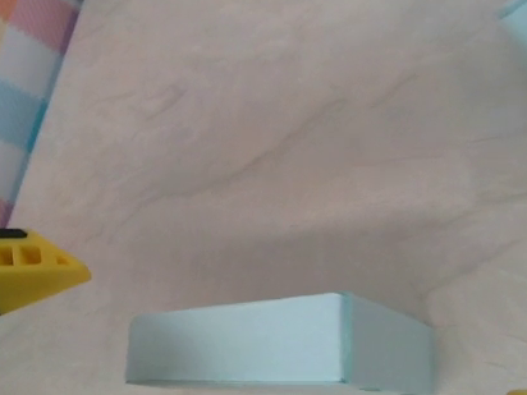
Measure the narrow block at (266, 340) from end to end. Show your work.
Real size ≈ 18.1 cm
Edges: (129, 335), (432, 346)
Size in the image = √((432 - 129)² + (346 - 335)²) = 303 px
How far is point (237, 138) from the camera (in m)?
0.457
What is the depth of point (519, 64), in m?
0.306
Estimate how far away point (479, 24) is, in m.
0.331
